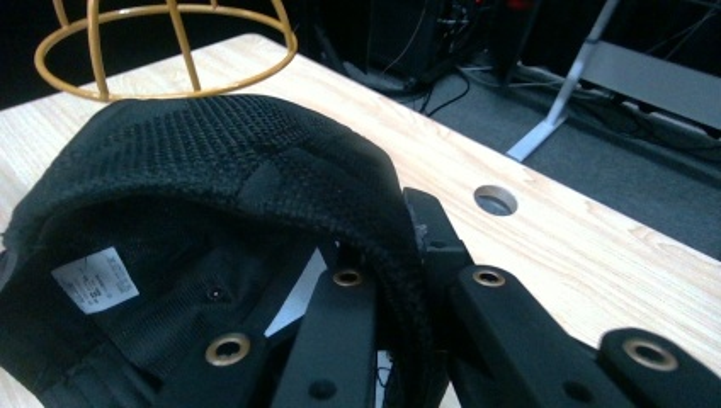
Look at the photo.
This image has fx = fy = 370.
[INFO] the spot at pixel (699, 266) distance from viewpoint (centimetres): 37.5
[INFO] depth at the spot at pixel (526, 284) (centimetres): 34.5
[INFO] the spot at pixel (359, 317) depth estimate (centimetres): 6.5
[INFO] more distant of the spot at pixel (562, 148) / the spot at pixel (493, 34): spot at pixel (493, 34)
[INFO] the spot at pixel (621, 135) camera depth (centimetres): 163.9
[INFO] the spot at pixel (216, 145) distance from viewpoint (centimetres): 8.0
